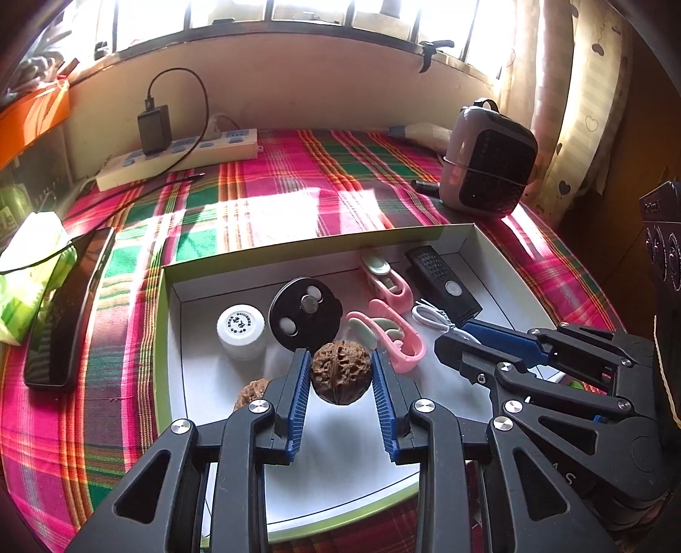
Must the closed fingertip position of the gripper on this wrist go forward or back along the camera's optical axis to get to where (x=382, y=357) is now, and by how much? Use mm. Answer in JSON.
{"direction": "back", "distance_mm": 20}

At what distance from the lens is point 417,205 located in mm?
284

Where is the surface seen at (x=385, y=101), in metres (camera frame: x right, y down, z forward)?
(0.088, -0.370, 0.414)

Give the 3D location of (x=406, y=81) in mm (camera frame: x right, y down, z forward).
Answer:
(131, -412, 388)

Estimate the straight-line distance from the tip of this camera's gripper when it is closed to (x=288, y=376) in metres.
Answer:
0.039

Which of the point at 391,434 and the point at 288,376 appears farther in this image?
the point at 288,376

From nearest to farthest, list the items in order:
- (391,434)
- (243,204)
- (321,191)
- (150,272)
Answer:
(391,434) → (150,272) → (243,204) → (321,191)

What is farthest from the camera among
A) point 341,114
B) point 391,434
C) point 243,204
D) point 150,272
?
point 341,114

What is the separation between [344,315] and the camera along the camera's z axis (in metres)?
0.168

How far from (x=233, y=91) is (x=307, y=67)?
0.432 feet

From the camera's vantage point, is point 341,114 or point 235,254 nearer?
point 235,254

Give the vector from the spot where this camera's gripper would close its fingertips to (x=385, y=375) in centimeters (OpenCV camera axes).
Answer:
(1.8, -0.1, -3.4)

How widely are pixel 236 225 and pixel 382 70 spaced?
421 millimetres

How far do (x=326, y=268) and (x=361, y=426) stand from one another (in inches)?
4.14

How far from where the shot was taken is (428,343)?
0.165 metres

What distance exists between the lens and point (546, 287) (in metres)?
0.229

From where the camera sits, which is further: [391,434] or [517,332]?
[517,332]

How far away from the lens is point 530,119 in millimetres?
323

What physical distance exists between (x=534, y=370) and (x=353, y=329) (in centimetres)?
14.8

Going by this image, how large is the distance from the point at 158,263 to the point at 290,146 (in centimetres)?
27.6

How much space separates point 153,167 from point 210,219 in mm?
172

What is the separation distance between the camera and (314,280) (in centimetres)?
15.5

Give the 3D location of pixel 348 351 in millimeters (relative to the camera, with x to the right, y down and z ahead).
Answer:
(4, 27, 112)

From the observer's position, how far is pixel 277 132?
0.390 m

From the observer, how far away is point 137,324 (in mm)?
141

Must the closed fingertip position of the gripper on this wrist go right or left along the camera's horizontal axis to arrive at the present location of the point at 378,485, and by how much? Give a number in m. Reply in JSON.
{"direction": "right", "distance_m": 0.019}

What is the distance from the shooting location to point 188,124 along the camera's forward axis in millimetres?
329
